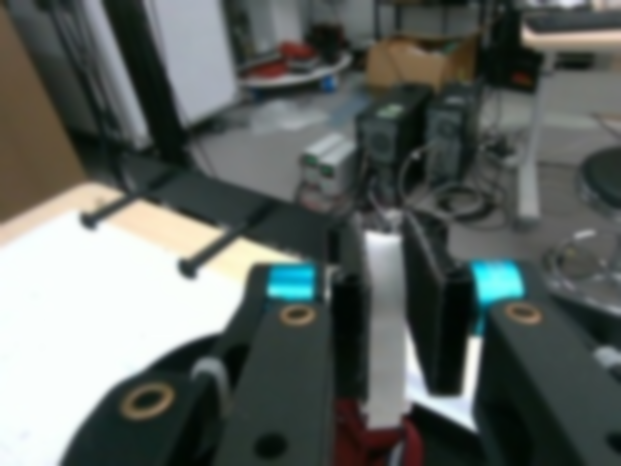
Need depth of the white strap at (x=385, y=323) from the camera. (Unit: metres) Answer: 0.10
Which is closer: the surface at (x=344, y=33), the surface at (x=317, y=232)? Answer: surface at (x=317, y=232)
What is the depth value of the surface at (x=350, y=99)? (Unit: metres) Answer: 2.64
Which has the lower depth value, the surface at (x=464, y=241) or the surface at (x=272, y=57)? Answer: surface at (x=464, y=241)
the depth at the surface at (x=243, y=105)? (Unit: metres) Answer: 2.81
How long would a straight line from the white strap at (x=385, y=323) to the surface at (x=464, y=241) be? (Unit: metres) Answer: 1.43
